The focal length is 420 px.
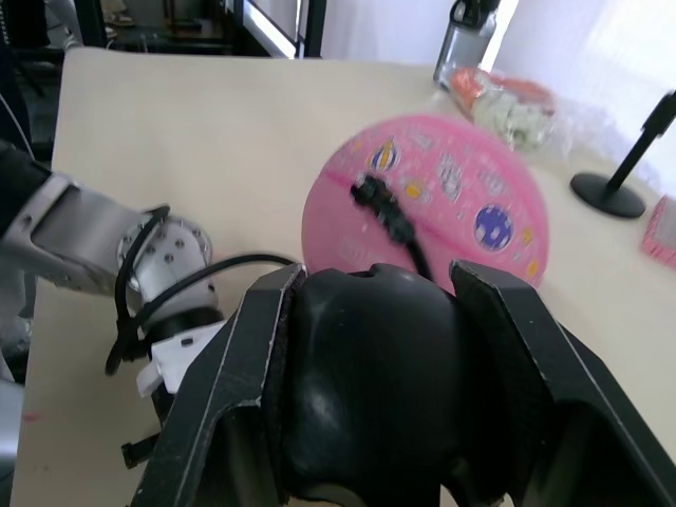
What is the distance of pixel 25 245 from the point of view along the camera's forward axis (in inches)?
8.91

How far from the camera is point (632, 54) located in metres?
0.70

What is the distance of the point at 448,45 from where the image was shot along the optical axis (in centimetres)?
77.0

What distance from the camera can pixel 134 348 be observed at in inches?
9.17

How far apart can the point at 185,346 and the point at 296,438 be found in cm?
17.8

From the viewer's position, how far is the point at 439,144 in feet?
0.85

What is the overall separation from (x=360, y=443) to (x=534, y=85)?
2.642ft

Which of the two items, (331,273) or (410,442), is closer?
(410,442)

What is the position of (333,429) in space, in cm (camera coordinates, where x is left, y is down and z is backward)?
(0.1, 2.6, -6.2)

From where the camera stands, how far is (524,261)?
0.26m

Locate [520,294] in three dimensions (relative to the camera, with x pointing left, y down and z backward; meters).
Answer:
(-0.031, 0.007, -0.070)

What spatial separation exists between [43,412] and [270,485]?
0.848 ft

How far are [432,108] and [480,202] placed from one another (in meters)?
0.53

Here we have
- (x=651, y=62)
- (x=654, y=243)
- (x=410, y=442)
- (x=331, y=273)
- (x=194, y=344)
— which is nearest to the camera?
(x=410, y=442)

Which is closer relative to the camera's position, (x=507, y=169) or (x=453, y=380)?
(x=453, y=380)

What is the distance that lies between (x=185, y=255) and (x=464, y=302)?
0.22 meters

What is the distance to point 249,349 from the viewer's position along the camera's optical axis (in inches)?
2.49

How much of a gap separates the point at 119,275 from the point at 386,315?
219 millimetres

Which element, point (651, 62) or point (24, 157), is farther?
point (651, 62)

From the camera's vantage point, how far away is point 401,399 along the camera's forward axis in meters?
0.06

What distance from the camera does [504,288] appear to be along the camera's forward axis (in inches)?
2.82

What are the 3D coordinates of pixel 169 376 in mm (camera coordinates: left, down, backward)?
(87, 64, -211)

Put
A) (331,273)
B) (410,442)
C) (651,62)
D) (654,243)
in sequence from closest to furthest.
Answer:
(410,442) < (331,273) < (654,243) < (651,62)
